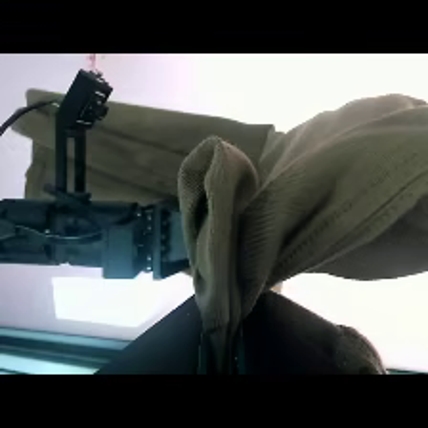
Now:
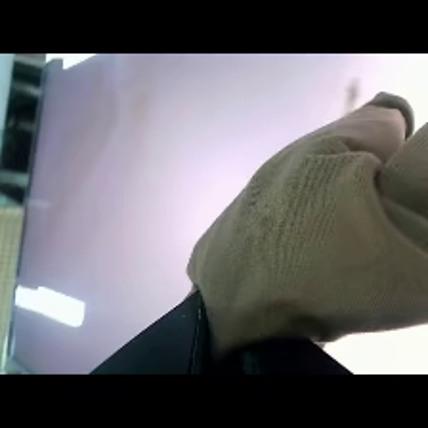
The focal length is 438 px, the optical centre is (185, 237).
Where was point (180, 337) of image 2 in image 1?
on the gripper
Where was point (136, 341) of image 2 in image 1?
on the gripper
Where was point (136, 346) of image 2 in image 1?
on the gripper
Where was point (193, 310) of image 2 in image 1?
on the gripper
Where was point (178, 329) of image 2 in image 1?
on the gripper
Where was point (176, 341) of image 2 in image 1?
on the gripper
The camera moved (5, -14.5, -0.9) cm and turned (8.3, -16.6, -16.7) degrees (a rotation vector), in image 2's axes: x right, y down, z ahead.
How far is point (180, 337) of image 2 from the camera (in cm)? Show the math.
In image 1: it moves with the camera, so can't triangulate
Depth ≈ 12.1 cm
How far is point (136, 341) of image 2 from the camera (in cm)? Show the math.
In image 1: it moves with the camera, so can't triangulate
Depth ≈ 11.8 cm
